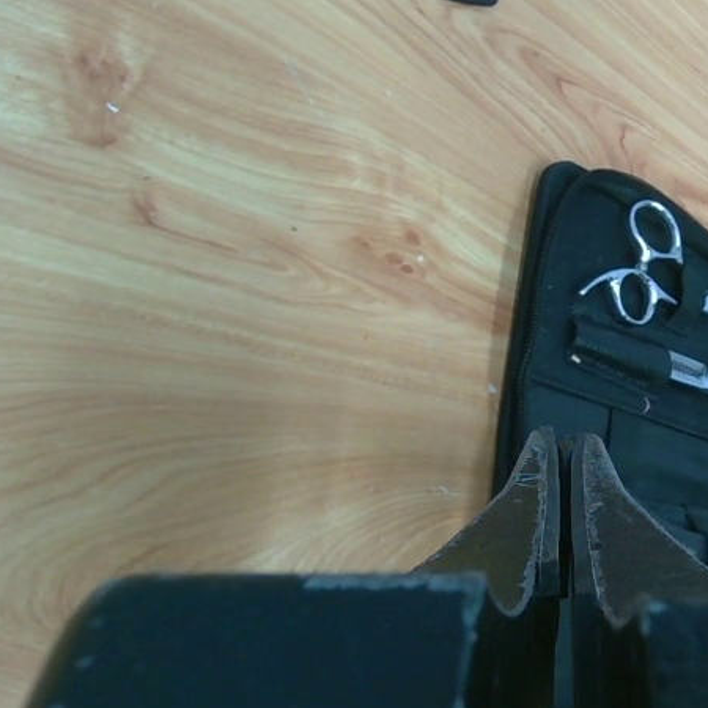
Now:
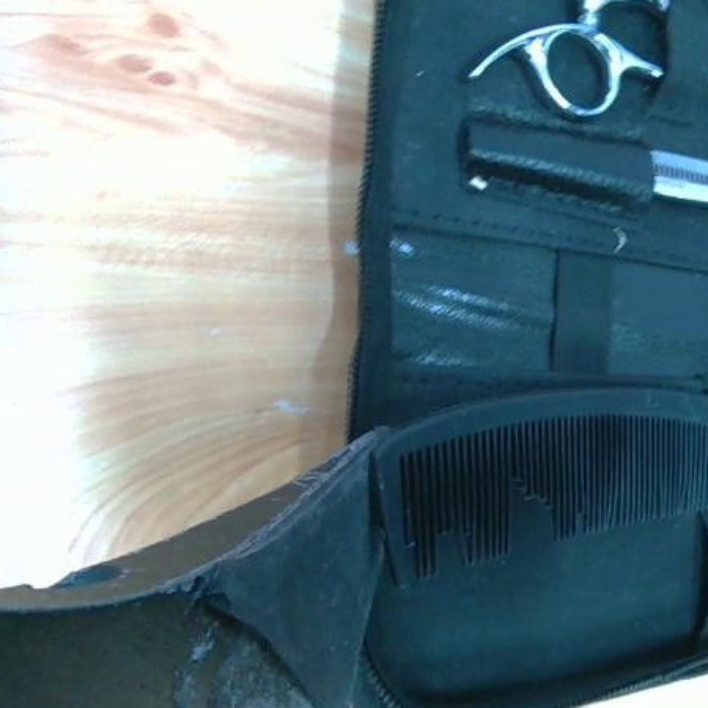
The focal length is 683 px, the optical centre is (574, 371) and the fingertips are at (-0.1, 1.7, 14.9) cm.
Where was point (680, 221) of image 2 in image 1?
[679, 397]
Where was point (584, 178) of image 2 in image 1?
[633, 364]
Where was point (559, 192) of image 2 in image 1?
[616, 370]
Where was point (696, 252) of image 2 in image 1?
[686, 419]
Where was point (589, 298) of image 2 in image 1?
[626, 441]
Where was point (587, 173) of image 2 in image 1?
[635, 361]
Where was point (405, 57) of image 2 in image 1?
[543, 276]
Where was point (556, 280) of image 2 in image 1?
[608, 427]
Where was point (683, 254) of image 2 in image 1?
[679, 419]
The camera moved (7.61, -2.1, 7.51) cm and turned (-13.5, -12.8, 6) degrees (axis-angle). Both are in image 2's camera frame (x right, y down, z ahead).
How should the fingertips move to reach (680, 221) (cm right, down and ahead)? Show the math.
In image 1: (679, 397)
Lens distortion: small
With the camera's turn undone = (679, 397) rotated by (13.5, 12.8, -6) degrees = (842, 210)
Shift in x = 842 - 680 = 162 px
Pixels from centre = 842 - 574 = 268 px
Depth = (focal length * move right - pixels from centre * move ahead) / shift = (683 * 7.61 - 268 * 7.51) / 162 = (5197.63 - 2012.68) / 162 = 3184.95 / 162 = 19.7 cm
Right of the camera = (x - centre x) * depth / focal length = (680 - 574) * 19.7 / 683 = 3.1 cm
Down from the camera = (y - centre y) * depth / focal length = (221 - 371) * 19.7 / 683 = -4.3 cm
From the fingertips = (right, down, depth) - fingertips = (3.1, -4.3, 19.7) - (-0.1, 1.7, 14.9) = (3.2, -6.0, 4.8) cm
Between the fingers? no
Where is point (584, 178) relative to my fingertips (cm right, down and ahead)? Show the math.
In image 1: (633, 364)
Lens distortion: small
With the camera's turn undone = (633, 364) rotated by (13.5, 12.8, -6) degrees = (788, 180)
Shift in x = 788 - 584 = 204 px
Pixels from centre = 788 - 574 = 214 px
Depth = (focal length * move right - pixels from centre * move ahead) / shift = (683 * 7.61 - 214 * 7.51) / 204 = (5197.63 - 1607.14) / 204 = 3590.49 / 204 = 17.6 cm
Right of the camera = (x - centre x) * depth / focal length = (584 - 574) * 17.6 / 683 = 0.3 cm
Down from the camera = (y - centre y) * depth / focal length = (178 - 371) * 17.6 / 683 = -5.0 cm
From the fingertips = (right, down, depth) - fingertips = (0.3, -5.0, 17.6) - (-0.1, 1.7, 14.9) = (0.4, -6.7, 2.7) cm
Between the fingers? no
